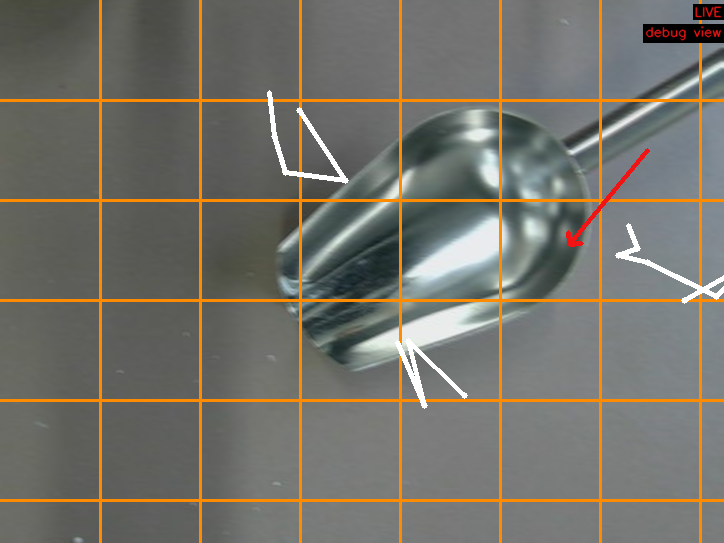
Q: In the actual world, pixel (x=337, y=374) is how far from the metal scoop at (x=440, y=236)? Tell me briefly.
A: Pixel (x=337, y=374) and the metal scoop at (x=440, y=236) are 87 mm apart.
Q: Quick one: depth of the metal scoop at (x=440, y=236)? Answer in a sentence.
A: Looking through the camera, the metal scoop at (x=440, y=236) is about 315 mm away.
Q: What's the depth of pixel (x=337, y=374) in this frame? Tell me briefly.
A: The distance between the lens and pixel (x=337, y=374) is 337 mm.
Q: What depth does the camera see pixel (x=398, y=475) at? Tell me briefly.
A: By my estimate, pixel (x=398, y=475) is 340 mm from the camera.
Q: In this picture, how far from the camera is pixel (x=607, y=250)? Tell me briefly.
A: The picture puts pixel (x=607, y=250) at a depth of 342 mm.
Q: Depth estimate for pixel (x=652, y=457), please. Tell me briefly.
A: Pixel (x=652, y=457) is at a depth of 346 mm.
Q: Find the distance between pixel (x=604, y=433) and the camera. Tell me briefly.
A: The camera is separated from pixel (x=604, y=433) by 345 mm.
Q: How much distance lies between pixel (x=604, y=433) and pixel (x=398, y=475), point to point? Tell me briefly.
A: The estimated distance from pixel (x=398, y=475) to pixel (x=604, y=433) is 107 mm.
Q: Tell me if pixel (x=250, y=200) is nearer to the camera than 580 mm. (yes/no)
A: yes
